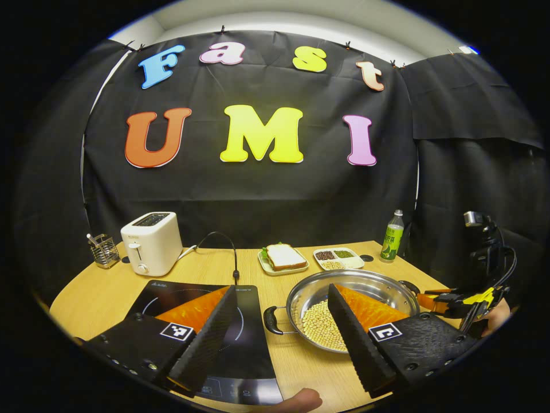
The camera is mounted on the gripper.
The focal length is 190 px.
[INFO] distance from camera to pixel (x=264, y=228): 748 mm
[INFO] pixel (x=322, y=135) camera range: 735 mm
[INFO] more distant of pixel (x=283, y=324) / pixel (x=176, y=250): Pixel (x=176, y=250)
[INFO] pixel (x=330, y=131) range from camera: 736 mm
[INFO] camera-nearest of pixel (x=260, y=326) and pixel (x=260, y=292): Pixel (x=260, y=326)
[INFO] direct distance pixel (x=260, y=292)–pixel (x=322, y=135): 725 mm
